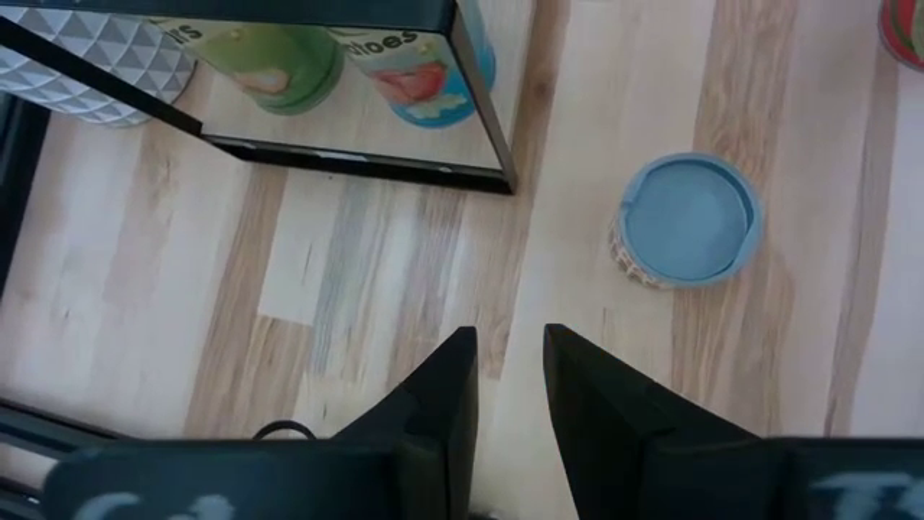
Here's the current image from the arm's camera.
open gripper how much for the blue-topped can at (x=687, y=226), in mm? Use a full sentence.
To fit around the blue-topped can at (x=687, y=226), the fingers should spread 66 mm.

